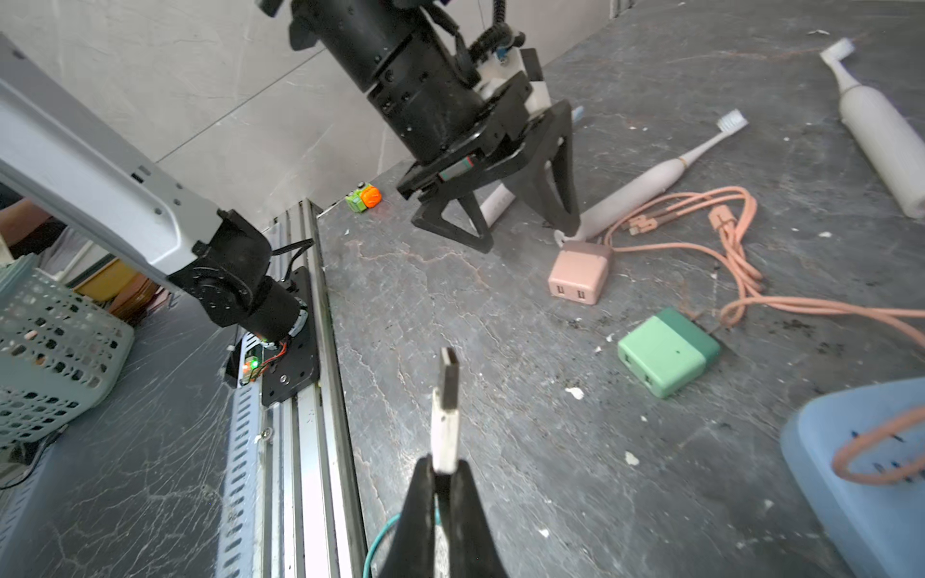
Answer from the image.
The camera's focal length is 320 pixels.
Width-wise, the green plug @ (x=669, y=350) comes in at 49 mm.
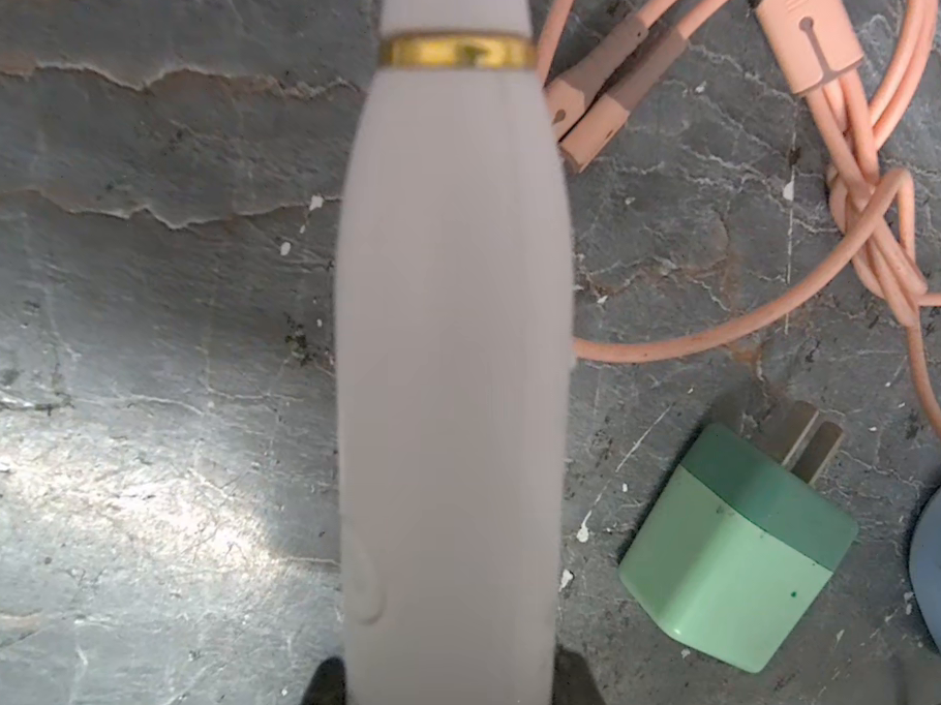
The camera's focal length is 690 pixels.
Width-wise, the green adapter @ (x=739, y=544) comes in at 45 mm.
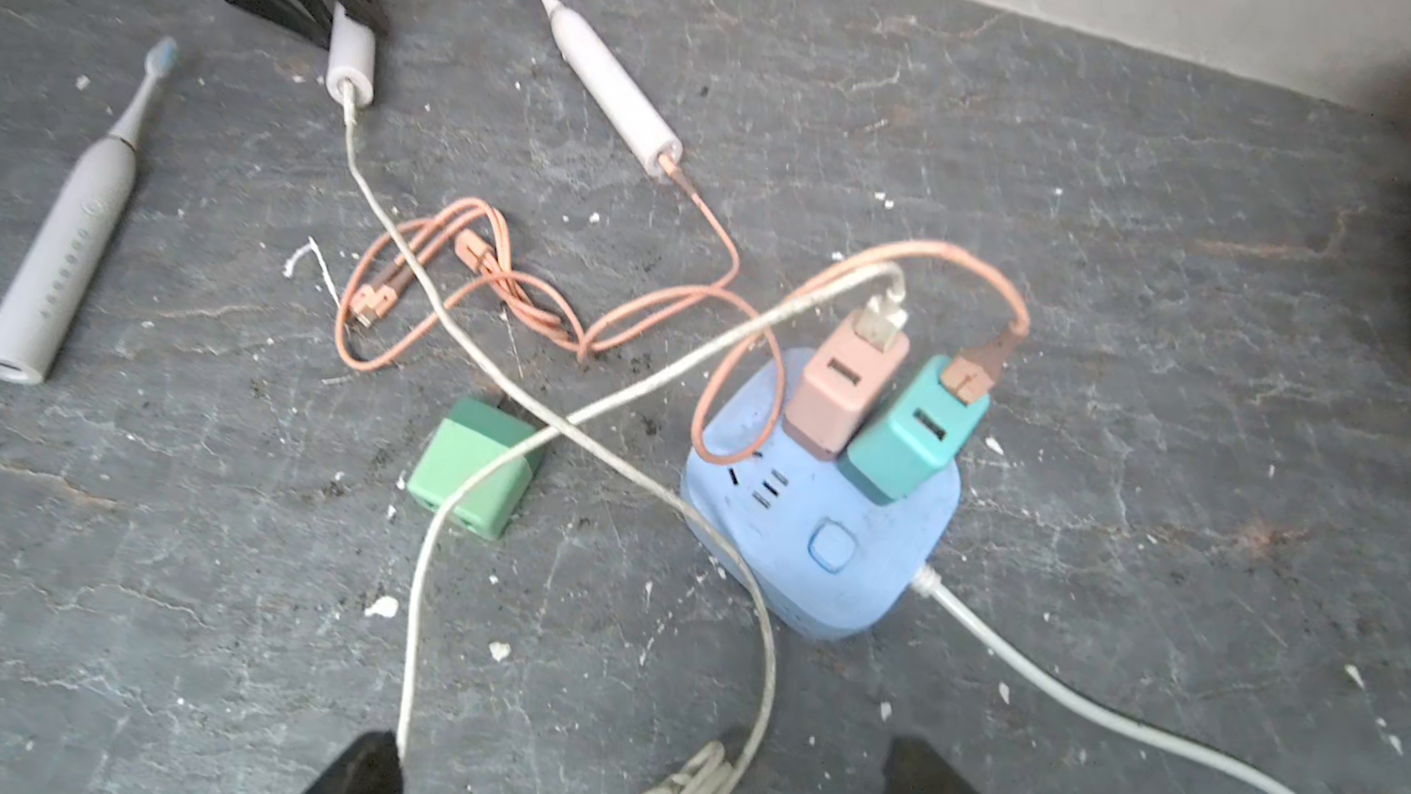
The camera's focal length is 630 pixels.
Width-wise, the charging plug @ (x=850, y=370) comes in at 26 mm.
